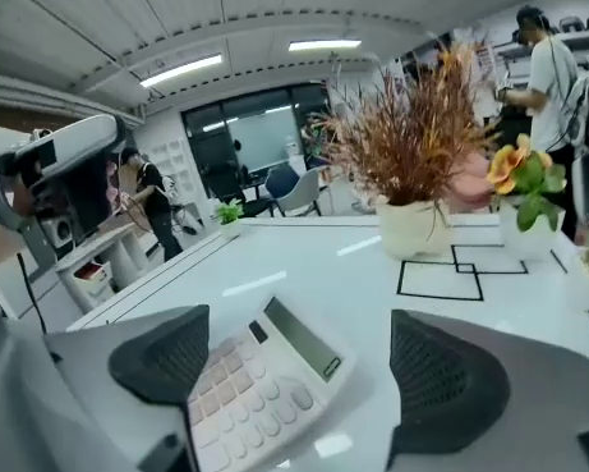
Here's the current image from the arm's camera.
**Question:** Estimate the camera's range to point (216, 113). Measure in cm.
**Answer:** Around 364 centimetres.

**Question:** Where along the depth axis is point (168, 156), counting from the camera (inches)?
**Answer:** It's 134 inches away.

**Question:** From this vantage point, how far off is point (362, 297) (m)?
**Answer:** Around 0.21 metres.

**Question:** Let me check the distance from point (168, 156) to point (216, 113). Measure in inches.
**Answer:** approx 56 inches

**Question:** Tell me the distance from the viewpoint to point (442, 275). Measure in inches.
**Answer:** 8 inches.

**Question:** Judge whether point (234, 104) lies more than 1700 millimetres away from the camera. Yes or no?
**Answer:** yes

